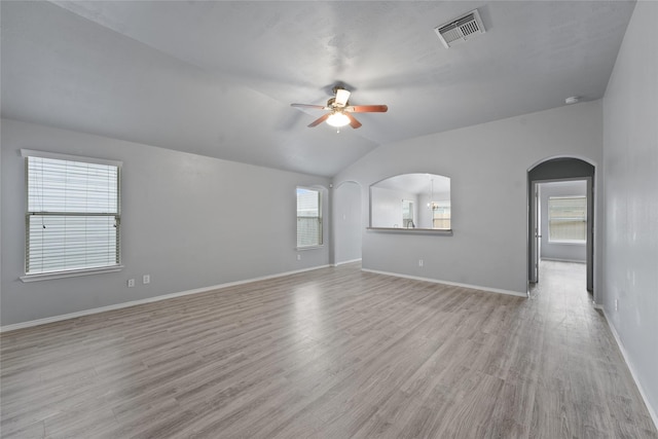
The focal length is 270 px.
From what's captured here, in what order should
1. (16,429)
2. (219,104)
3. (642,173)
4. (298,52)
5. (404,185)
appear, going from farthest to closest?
(404,185), (219,104), (298,52), (642,173), (16,429)

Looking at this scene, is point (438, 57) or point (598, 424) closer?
point (598, 424)

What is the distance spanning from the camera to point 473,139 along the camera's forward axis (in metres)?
4.89

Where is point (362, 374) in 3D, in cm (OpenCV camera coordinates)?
(28, 128, 222)

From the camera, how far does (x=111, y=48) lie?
272 centimetres

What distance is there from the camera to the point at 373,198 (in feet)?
25.7

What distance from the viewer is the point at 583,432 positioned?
1.62 m

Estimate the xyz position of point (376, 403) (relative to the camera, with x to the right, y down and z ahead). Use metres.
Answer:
(0.33, 1.28, 1.88)

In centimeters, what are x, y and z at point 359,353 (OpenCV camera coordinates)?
(29, 128, 257)

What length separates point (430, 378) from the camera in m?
2.16

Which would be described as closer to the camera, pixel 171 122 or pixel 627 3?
pixel 627 3

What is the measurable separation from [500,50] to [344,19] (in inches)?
66.0

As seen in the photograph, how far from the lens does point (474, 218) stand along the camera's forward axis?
16.1 feet

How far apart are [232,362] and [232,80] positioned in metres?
3.30

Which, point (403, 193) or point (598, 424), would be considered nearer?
point (598, 424)

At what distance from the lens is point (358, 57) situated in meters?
2.89

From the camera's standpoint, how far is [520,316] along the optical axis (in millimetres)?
3529

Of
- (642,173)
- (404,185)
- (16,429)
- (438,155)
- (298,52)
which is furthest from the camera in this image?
(404,185)

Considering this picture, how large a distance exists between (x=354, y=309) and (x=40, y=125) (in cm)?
469

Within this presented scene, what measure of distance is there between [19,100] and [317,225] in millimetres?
5451

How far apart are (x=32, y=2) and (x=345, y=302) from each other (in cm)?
448

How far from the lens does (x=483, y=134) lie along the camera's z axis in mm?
4773

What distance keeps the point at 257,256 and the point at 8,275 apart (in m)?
3.42
